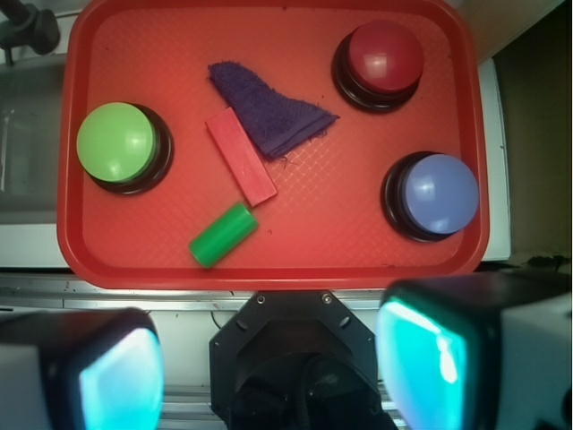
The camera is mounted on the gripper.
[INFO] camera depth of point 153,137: 24.8 cm
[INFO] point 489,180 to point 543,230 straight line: 6.9 cm
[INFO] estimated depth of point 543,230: 25.6 cm
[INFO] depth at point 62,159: 26.1 cm
